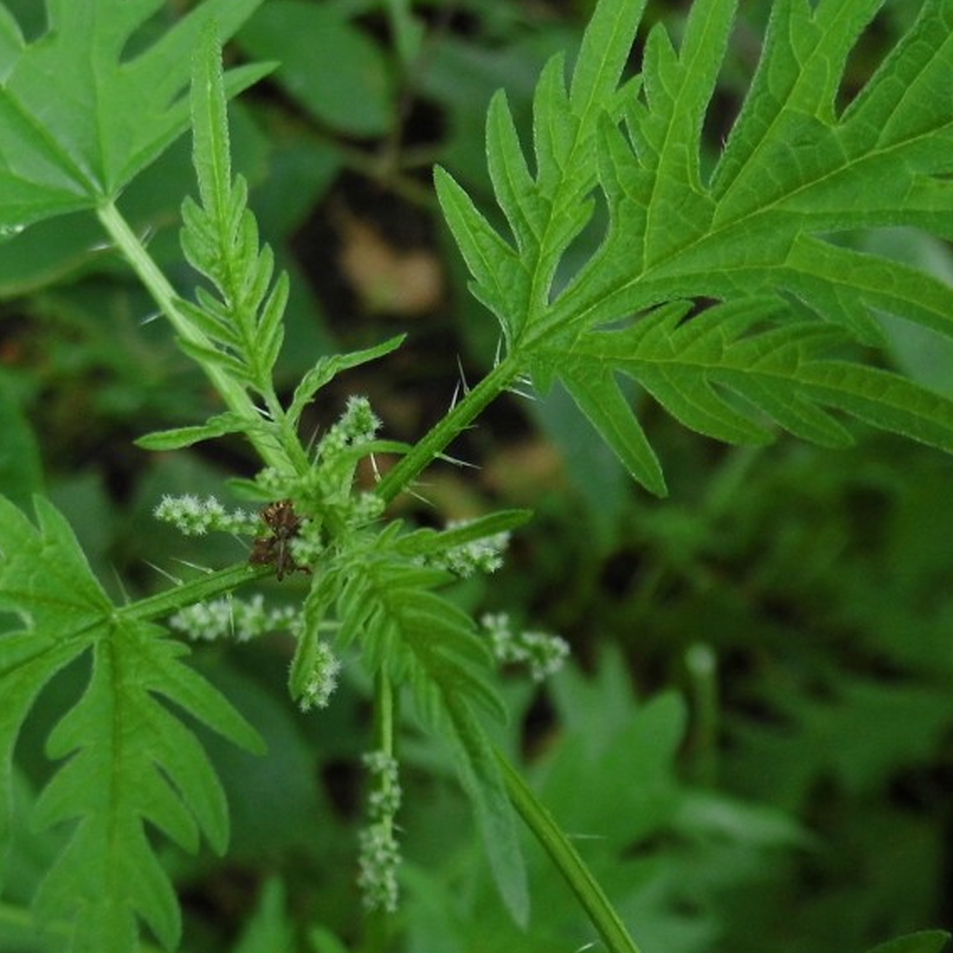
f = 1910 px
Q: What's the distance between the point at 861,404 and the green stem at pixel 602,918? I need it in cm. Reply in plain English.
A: About 6.4 centimetres.
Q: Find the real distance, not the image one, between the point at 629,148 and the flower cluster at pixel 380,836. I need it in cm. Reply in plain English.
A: About 8.4 centimetres, straight-line.
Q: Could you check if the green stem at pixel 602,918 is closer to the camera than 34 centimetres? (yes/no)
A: Yes.
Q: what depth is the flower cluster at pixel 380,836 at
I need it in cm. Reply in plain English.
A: Around 22.8 centimetres.
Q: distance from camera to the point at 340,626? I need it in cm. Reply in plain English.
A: 21.0 centimetres from the camera.
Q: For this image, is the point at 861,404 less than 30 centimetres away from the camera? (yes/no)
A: Yes.
